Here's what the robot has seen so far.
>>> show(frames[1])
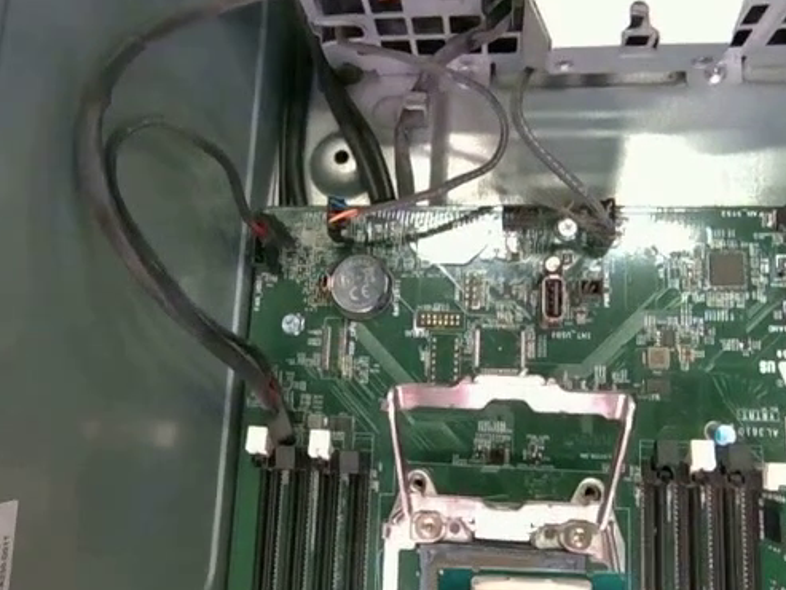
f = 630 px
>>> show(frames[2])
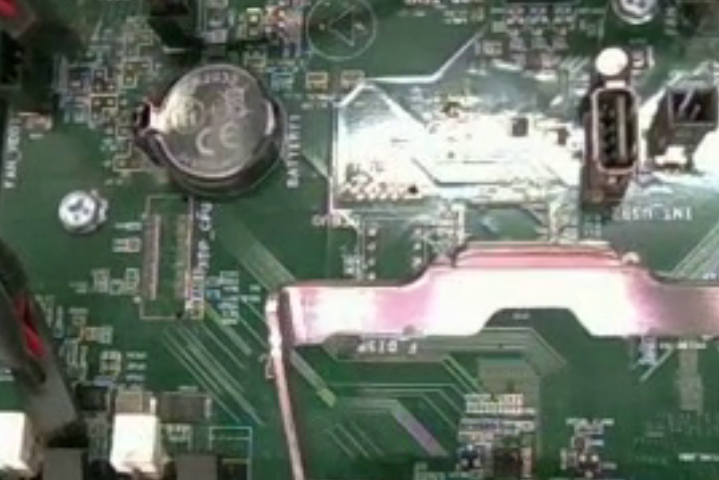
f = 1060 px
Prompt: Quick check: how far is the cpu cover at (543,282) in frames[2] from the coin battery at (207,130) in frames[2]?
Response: Around 84 millimetres.

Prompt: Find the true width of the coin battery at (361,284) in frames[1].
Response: Probably around 21 millimetres.

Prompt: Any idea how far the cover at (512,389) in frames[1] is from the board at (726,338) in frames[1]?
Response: Best guess: 92 millimetres.

